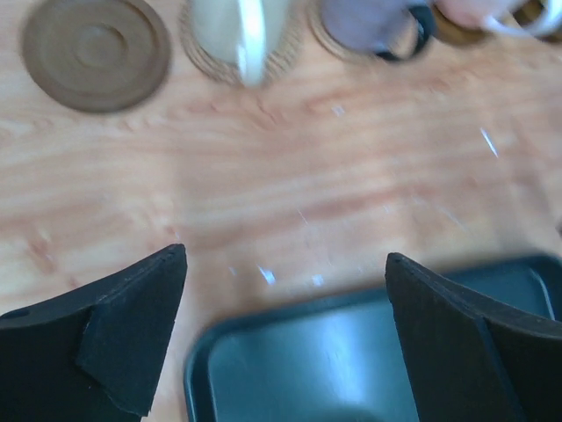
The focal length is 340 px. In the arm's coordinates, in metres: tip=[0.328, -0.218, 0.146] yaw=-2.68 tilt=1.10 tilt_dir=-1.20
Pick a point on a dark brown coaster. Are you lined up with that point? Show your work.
Dark brown coaster: at (95, 53)
Where the gripper would land if it went straight down: (257, 271)
Gap right in the picture: about -0.140 m
Gap up in the picture: about 0.168 m
Picture right, in the arm's axes = (cos(yaw), sin(yaw)) = (cos(-2.68), sin(-2.68)) = (-0.895, -0.445)
Picture up, in the arm's axes = (-sin(yaw), cos(yaw)) = (0.445, -0.895)
Move = gap right * picture right + gap up * picture up = -0.140 * (-0.895, -0.445) + 0.168 * (0.445, -0.895) = (0.200, -0.088) m
Goal = tip + move = (0.328, -0.218) + (0.200, -0.088) = (0.528, -0.306) m
Distance to move = sqrt(0.200^2 + (-0.088)^2) = 0.219 m
Lined up (within 0.02 m)? 0.219 >= 0.02, so no
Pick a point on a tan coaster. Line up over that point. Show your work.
Tan coaster: at (206, 61)
Where the gripper would land if it went straight down: (257, 271)
Gap right in the picture: about -0.051 m
Gap up in the picture: about 0.173 m
Picture right, in the arm's axes = (cos(yaw), sin(yaw)) = (cos(-2.68), sin(-2.68)) = (-0.895, -0.445)
Picture up, in the arm's axes = (-sin(yaw), cos(yaw)) = (0.445, -0.895)
Move = gap right * picture right + gap up * picture up = -0.051 * (-0.895, -0.445) + 0.173 * (0.445, -0.895) = (0.123, -0.132) m
Goal = tip + move = (0.328, -0.218) + (0.123, -0.132) = (0.451, -0.350) m
Distance to move = sqrt(0.123^2 + (-0.132)^2) = 0.180 m
Lined up to begin with (within 0.02 m)? 0.180 >= 0.02, so no
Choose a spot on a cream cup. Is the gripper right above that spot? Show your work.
Cream cup: at (241, 31)
Where the gripper would land if it went straight down: (257, 271)
Gap right in the picture: about -0.024 m
Gap up in the picture: about 0.152 m
Picture right, in the arm's axes = (cos(yaw), sin(yaw)) = (cos(-2.68), sin(-2.68)) = (-0.895, -0.445)
Picture up, in the arm's axes = (-sin(yaw), cos(yaw)) = (0.445, -0.895)
Move = gap right * picture right + gap up * picture up = -0.024 * (-0.895, -0.445) + 0.152 * (0.445, -0.895) = (0.089, -0.125) m
Goal = tip + move = (0.328, -0.218) + (0.089, -0.125) = (0.417, -0.343) m
Distance to move = sqrt(0.089^2 + (-0.125)^2) = 0.153 m
Lined up (within 0.02 m)? 0.153 >= 0.02, so no
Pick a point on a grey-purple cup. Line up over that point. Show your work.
Grey-purple cup: at (364, 22)
Where the gripper would land if it went straight down: (257, 271)
Gap right in the picture: about 0.072 m
Gap up in the picture: about 0.196 m
Picture right, in the arm's axes = (cos(yaw), sin(yaw)) = (cos(-2.68), sin(-2.68)) = (-0.895, -0.445)
Picture up, in the arm's axes = (-sin(yaw), cos(yaw)) = (0.445, -0.895)
Move = gap right * picture right + gap up * picture up = 0.072 * (-0.895, -0.445) + 0.196 * (0.445, -0.895) = (0.023, -0.207) m
Goal = tip + move = (0.328, -0.218) + (0.023, -0.207) = (0.351, -0.425) m
Distance to move = sqrt(0.023^2 + (-0.207)^2) = 0.208 m
Lined up to begin with (within 0.02 m)? 0.208 >= 0.02, so no
